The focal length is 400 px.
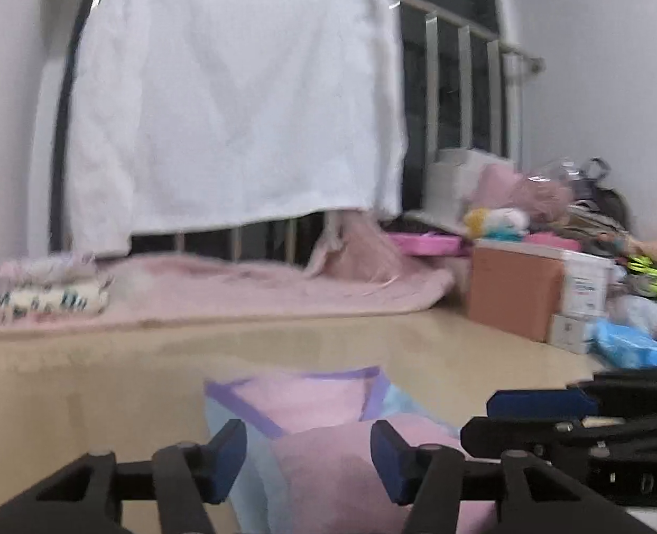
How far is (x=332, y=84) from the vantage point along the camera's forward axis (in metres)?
0.855

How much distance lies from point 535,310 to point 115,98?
85.6cm

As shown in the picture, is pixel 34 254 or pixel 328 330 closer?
pixel 328 330

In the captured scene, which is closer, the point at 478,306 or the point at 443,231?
the point at 478,306

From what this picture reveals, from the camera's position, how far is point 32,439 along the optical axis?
0.646 ft

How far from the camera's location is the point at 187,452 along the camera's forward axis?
0.091 metres

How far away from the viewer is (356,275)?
89.2 centimetres

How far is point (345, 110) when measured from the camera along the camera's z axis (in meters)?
0.865

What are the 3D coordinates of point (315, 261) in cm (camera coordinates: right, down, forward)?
(-3.0, -1.3, 90.8)

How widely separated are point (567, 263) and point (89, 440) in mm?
607

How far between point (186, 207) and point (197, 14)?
0.471m

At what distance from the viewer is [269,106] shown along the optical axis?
83.1 centimetres

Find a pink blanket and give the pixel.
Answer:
[257, 287]

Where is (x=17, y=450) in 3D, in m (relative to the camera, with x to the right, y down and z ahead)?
(-0.206, 0.110, 0.180)

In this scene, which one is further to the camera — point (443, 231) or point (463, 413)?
point (443, 231)

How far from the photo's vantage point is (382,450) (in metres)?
0.119

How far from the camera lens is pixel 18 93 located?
60.9cm

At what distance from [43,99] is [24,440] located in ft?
3.042
